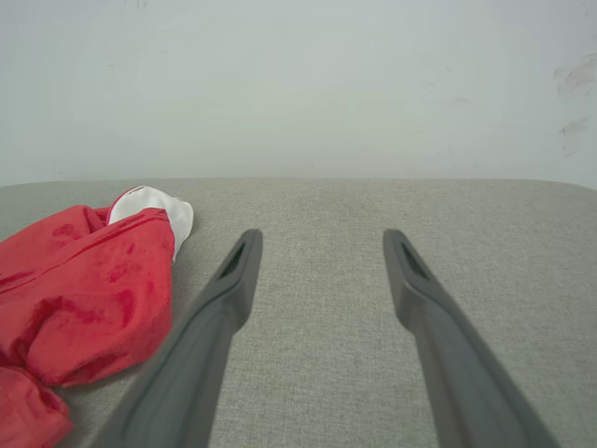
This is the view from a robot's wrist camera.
| camera range to the surface at x=204, y=122 | 61.5 centimeters. |
| estimated 3D distance, the surface at x=18, y=137 to the surface at x=113, y=191 | 47.2 centimeters. |
| estimated depth of the surface at x=497, y=205 | 35.2 centimeters. |
| the surface at x=35, y=84 camera distance | 64.1 centimeters. |
